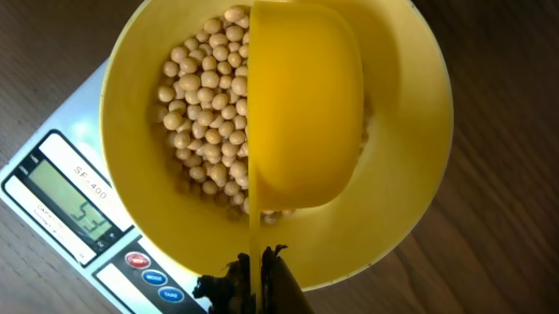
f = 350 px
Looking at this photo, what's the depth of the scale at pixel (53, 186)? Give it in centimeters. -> Estimated at 19.2cm.
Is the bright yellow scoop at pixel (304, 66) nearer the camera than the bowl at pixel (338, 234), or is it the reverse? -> The bright yellow scoop is the nearer one.
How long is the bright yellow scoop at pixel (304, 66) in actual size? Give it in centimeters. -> Around 5.6cm long.
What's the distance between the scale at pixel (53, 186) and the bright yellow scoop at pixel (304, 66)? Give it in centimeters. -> That's roughly 16.5cm.
